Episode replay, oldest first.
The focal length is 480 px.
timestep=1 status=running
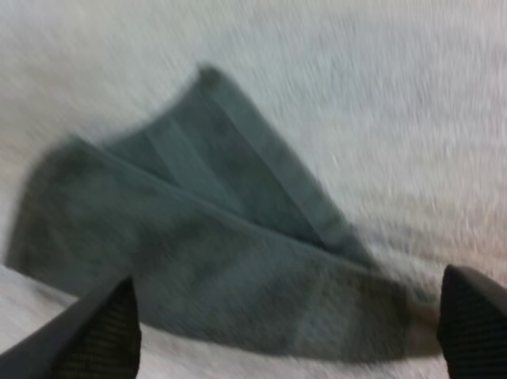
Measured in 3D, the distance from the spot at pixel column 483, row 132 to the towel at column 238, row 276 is 6.5 in.
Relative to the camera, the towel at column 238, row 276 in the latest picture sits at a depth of 12.0 in.
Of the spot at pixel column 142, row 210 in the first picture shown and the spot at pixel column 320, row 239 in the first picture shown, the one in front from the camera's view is the spot at pixel column 320, row 239 in the first picture shown.
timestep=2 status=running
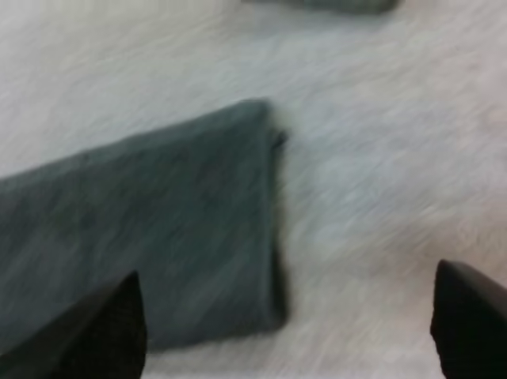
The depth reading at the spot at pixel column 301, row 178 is 11.1 in.
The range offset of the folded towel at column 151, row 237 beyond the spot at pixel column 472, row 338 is 8.9 in.
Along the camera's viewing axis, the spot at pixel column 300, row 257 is 10.7 in out.
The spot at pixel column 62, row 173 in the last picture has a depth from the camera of 14.5 in.
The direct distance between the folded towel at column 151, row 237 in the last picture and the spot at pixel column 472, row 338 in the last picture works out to 9.9 in.
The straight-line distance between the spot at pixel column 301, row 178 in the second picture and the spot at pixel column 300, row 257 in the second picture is 1.8 in.
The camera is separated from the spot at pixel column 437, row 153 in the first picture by 10.8 in.
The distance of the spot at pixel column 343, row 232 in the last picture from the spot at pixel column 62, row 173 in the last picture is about 8.9 in.
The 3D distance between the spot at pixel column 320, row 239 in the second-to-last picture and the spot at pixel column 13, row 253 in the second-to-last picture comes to 9.6 in.
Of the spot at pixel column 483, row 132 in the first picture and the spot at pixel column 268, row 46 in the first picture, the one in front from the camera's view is the spot at pixel column 483, row 132 in the first picture.
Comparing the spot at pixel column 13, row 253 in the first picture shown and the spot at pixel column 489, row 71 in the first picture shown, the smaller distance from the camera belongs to the spot at pixel column 489, row 71 in the first picture shown.
